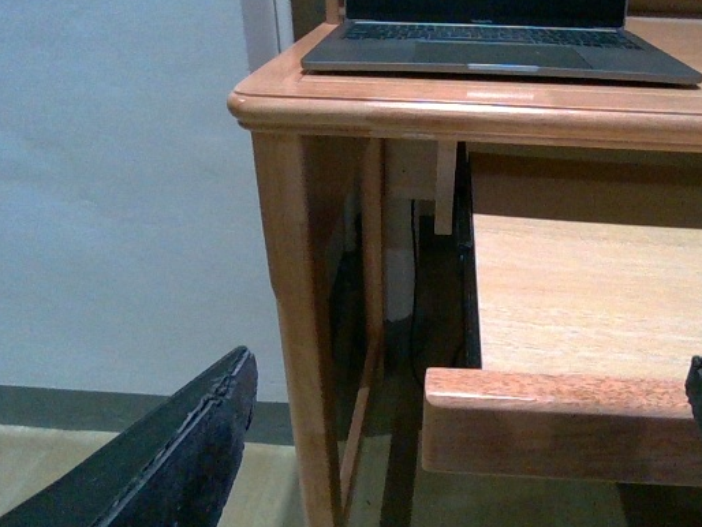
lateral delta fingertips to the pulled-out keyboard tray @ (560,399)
4.6 cm to the right

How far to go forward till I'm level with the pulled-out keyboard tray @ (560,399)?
Roughly 8.2 cm

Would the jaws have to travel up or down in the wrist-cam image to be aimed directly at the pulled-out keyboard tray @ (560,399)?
Down

